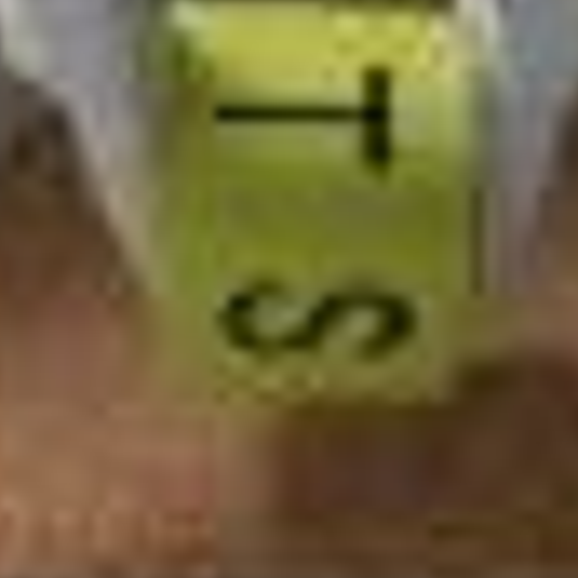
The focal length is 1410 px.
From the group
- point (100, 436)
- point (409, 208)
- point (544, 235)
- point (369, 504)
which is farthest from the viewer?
point (544, 235)

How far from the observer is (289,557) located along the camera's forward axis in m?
0.183

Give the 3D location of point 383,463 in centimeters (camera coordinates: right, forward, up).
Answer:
(1.3, 19.7, -2.4)

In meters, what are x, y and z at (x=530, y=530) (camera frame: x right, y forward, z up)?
(0.030, 0.177, -0.030)

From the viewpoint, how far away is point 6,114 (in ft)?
1.194

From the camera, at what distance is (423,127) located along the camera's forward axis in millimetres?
170

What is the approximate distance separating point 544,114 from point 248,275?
0.040m

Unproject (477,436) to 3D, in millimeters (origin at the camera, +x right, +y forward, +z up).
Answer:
(26, 198, -21)

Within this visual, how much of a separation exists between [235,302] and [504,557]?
0.149ft

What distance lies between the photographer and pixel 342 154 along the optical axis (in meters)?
0.169

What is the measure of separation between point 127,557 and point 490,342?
0.067 m

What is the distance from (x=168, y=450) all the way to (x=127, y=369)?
0.097 ft

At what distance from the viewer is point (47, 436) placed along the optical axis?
0.224m

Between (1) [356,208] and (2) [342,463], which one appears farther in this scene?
(2) [342,463]

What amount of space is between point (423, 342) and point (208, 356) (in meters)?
0.028

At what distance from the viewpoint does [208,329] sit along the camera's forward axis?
18.2 cm

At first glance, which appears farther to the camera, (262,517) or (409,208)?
(262,517)

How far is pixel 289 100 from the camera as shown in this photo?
6.80 inches

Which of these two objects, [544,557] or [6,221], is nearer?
[544,557]

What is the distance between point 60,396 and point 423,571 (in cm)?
8.3

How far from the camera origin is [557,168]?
27.9 centimetres

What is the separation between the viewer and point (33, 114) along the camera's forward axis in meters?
0.376

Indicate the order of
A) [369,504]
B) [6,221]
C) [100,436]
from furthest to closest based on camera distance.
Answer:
[6,221]
[100,436]
[369,504]
